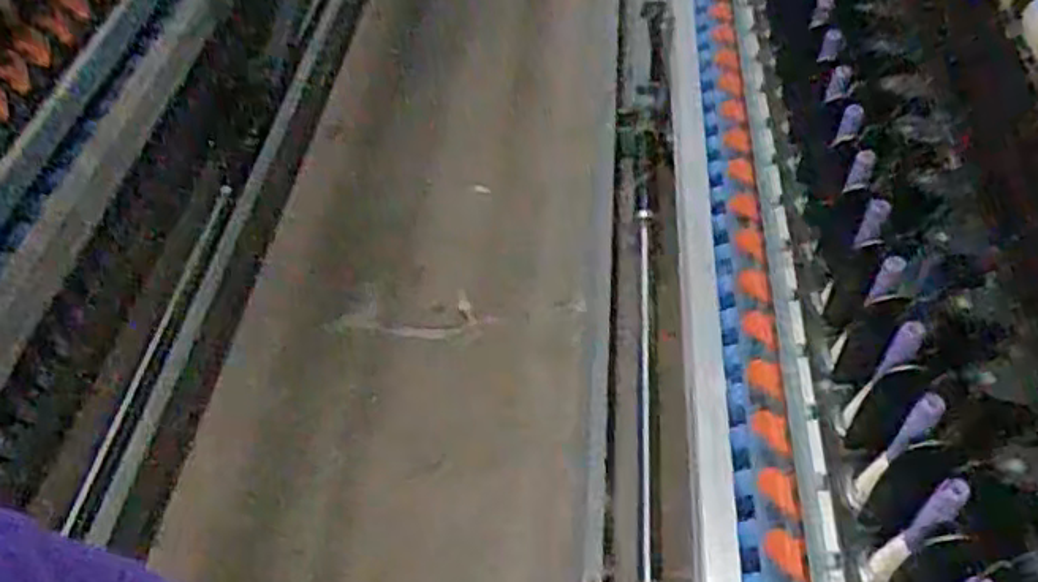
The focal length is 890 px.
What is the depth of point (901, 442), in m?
0.690
